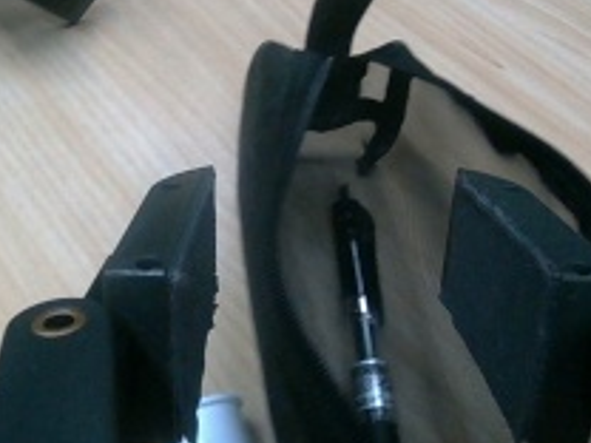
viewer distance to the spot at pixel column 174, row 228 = 8.2 cm
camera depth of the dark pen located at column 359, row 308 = 21.1 cm
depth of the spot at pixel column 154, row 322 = 7.2 cm
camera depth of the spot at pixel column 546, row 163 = 17.3 cm
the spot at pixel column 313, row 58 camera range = 20.2 cm
